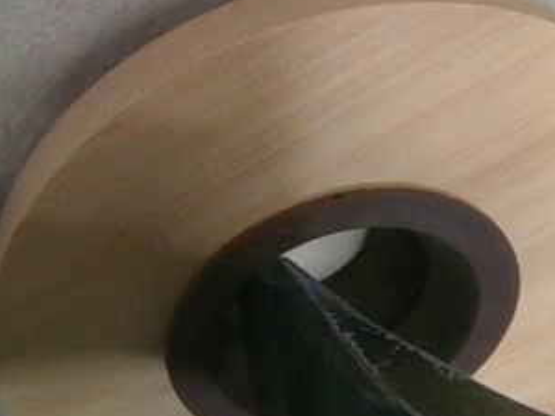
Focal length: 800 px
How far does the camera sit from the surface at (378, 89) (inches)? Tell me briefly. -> The surface at (378, 89) has a depth from the camera of 4.4 in.
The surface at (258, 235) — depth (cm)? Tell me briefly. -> Seen from the camera, the surface at (258, 235) lies at a depth of 12.3 cm.
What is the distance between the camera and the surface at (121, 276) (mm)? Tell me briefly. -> The surface at (121, 276) lies at roughly 121 mm from the camera.
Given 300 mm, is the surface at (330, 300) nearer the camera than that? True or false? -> True
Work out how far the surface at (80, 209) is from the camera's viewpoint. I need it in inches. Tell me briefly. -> The surface at (80, 209) lies at roughly 4.4 in from the camera.
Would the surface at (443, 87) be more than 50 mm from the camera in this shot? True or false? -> True
